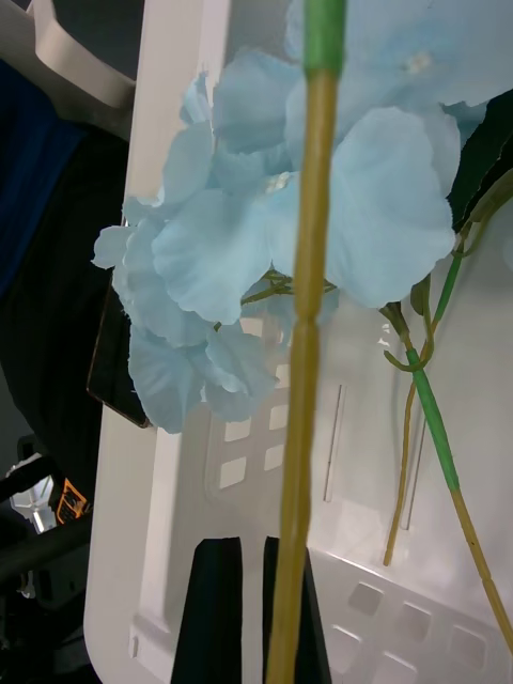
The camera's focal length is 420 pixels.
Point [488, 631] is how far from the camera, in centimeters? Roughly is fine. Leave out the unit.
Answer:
21
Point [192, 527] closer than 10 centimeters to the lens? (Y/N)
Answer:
N
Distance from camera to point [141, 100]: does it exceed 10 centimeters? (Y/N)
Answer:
Y
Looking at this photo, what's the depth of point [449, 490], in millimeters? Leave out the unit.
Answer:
224
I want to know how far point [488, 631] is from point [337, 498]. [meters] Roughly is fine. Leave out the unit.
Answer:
0.10
